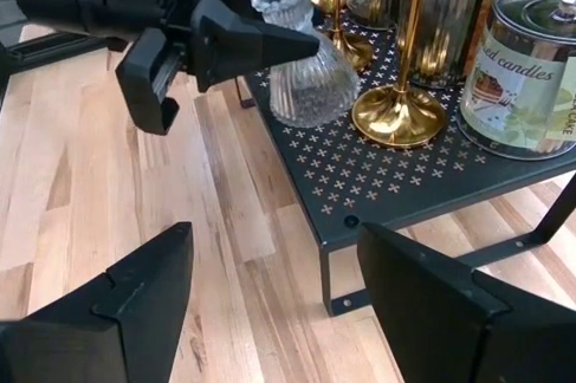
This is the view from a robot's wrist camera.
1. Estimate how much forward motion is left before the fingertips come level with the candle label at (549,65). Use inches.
Approx. 4.5 in.
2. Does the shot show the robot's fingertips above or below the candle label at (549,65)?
The robot's fingertips appear below the candle label at (549,65) in the shot.
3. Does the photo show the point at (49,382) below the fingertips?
Yes.
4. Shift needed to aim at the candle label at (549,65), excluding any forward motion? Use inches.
Move 5.9 in right and 1.5 in up to align with the candle label at (549,65).
